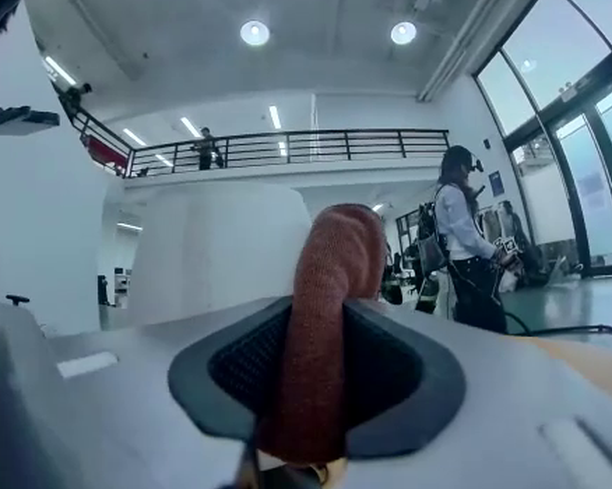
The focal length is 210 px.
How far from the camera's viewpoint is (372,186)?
404.7 centimetres

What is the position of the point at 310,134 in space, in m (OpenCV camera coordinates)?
(0.083, -2.318, 4.070)

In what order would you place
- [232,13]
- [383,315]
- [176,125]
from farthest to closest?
[176,125]
[232,13]
[383,315]

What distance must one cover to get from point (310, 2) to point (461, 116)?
393.1cm

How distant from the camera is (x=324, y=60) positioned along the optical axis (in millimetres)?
3559

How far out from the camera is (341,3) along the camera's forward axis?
2.25 metres

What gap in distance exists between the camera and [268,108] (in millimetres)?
4359

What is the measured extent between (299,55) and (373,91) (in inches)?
76.97

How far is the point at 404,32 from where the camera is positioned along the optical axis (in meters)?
2.39

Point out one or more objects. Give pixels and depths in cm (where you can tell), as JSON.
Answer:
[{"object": "person", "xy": [459, 229]}, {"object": "cloth", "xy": [317, 334], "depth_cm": 10.2}, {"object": "white shade", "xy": [221, 252]}]

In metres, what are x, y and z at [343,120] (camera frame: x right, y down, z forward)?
(0.813, -2.728, 4.097)

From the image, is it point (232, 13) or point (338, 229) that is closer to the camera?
point (338, 229)

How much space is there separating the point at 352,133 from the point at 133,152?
515.1 cm

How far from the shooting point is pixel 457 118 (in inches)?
134.20

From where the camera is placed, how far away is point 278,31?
9.476ft

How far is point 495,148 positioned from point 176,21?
678.4cm

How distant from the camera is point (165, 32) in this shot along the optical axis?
251.5 centimetres

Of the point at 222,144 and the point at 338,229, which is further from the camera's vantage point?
the point at 222,144
